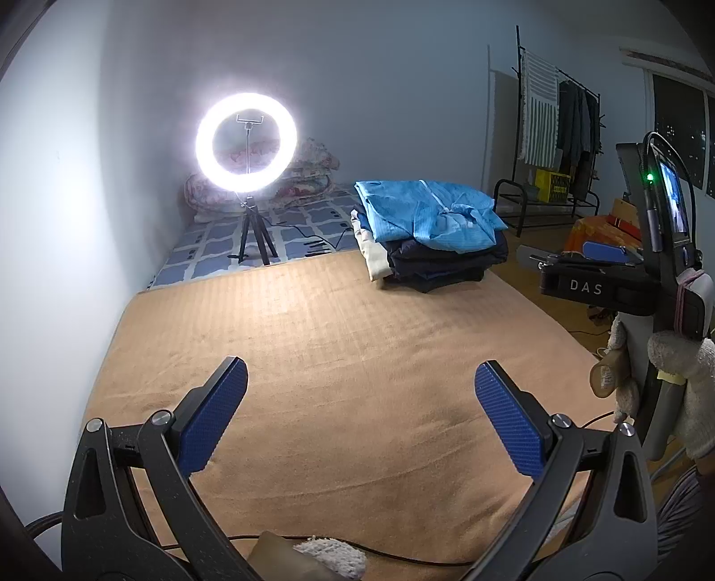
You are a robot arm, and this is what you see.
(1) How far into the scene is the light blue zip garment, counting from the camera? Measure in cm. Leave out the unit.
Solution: 57.0
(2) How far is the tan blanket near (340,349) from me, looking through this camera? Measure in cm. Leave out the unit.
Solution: 46.8
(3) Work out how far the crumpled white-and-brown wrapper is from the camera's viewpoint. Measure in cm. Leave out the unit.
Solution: Not visible.
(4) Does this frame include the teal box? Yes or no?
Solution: No.
